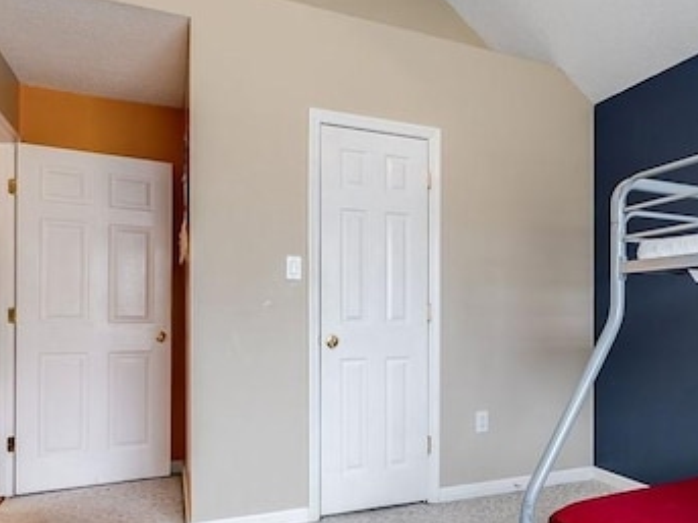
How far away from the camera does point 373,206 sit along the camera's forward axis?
2.99 metres

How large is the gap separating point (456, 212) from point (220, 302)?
4.41 feet

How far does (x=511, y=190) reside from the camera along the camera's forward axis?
3.26 m

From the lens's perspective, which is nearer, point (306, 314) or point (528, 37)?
point (306, 314)

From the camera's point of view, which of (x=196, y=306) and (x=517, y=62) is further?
(x=517, y=62)

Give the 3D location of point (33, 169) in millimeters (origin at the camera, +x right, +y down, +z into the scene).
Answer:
(-1757, -487, 3548)

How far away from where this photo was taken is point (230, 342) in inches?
105

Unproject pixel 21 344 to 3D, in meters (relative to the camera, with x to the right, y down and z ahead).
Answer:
(-1.82, 0.50, 3.41)

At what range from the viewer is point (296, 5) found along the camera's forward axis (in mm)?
2959

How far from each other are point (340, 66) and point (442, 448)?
2063 mm

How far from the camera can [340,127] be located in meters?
2.97

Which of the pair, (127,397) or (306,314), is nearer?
(306,314)

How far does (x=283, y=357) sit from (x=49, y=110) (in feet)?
7.38

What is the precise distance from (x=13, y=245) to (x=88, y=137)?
2.66 feet

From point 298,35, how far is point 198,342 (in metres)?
1.55

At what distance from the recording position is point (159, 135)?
397 centimetres

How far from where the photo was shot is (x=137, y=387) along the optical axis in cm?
362

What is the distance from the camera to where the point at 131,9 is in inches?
109

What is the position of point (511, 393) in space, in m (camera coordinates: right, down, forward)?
(0.95, 0.77, 3.13)

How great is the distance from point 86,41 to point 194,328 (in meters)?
1.55

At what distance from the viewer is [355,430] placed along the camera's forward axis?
9.30ft
